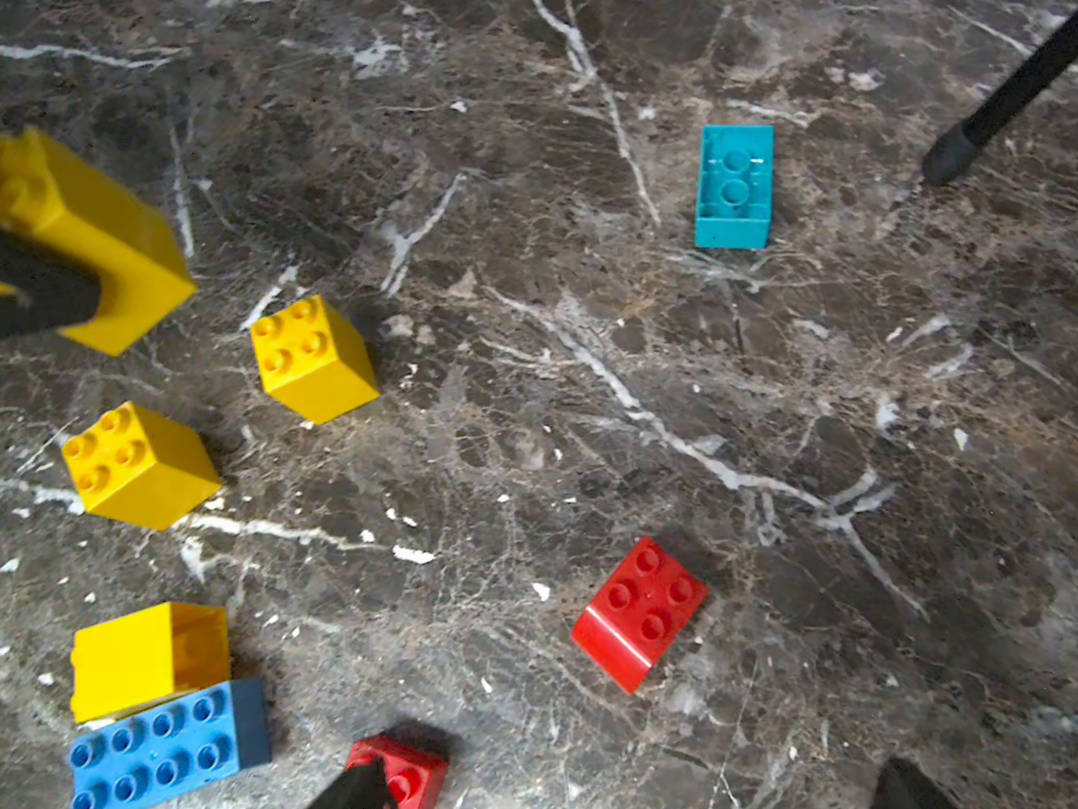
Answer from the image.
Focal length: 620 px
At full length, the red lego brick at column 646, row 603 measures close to 1.8 in.
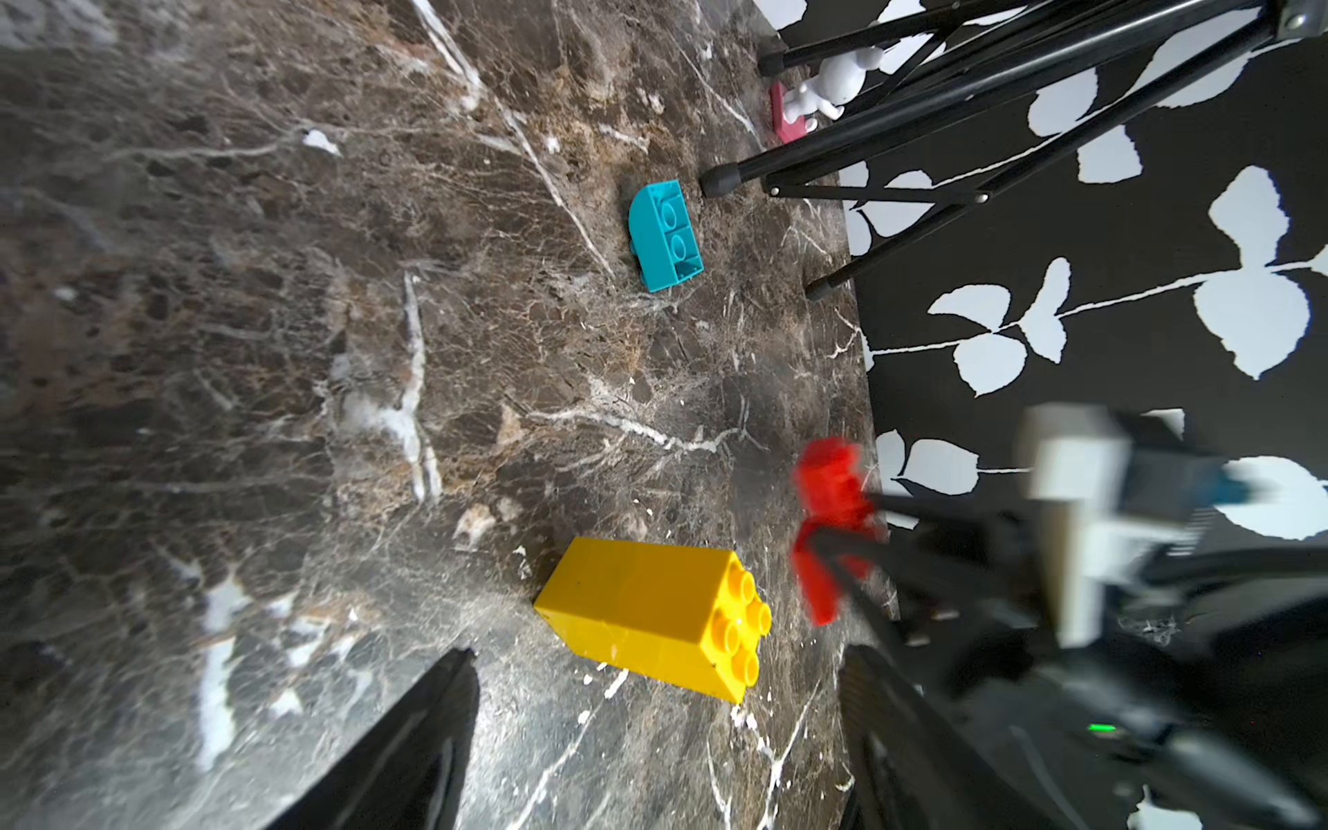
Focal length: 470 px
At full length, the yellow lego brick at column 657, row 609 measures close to 3.2 in.
